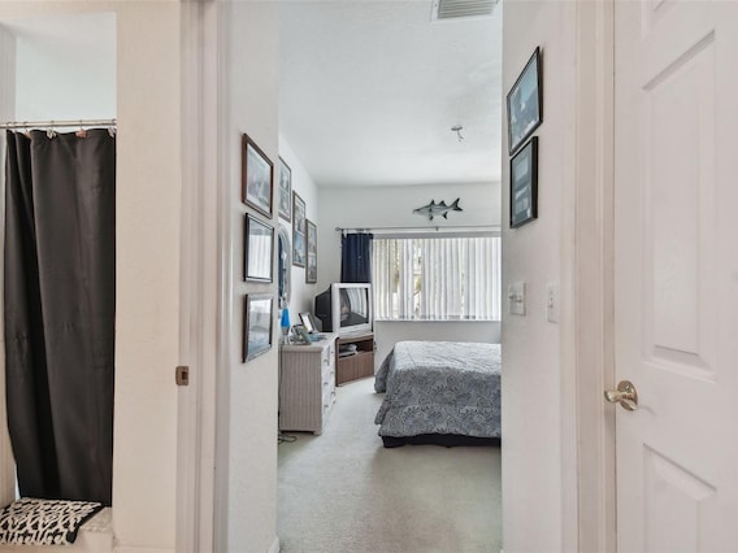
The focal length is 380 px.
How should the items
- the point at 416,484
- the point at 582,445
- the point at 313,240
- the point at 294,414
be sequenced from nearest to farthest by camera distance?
the point at 582,445 → the point at 416,484 → the point at 294,414 → the point at 313,240

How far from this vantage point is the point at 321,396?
311cm

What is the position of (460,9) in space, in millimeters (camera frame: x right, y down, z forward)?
(461, -1348, 1927)

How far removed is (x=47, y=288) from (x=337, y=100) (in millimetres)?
2231

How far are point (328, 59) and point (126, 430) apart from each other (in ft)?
7.29

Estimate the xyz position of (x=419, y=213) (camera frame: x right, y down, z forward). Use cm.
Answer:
(69, -87, 525)

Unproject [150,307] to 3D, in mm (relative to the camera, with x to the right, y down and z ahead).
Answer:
(-776, 108, 1333)

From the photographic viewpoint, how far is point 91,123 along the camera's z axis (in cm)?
145

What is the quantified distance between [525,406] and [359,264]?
3.87 m

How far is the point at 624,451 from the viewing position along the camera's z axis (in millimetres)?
957

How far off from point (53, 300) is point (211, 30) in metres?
1.16

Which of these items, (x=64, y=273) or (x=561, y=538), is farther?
(x=64, y=273)

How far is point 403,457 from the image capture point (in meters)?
2.68

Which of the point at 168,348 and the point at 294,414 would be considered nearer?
the point at 168,348

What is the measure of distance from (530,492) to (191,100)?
171 centimetres

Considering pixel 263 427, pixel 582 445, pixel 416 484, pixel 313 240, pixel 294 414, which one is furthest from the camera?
pixel 313 240

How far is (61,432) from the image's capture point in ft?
4.75

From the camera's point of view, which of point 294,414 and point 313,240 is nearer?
point 294,414

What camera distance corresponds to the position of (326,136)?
3581 millimetres

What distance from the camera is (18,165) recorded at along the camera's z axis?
4.72ft

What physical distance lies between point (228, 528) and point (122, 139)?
1.38 m

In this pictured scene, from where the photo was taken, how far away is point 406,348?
368cm

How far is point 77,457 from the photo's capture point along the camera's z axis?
1.47 m
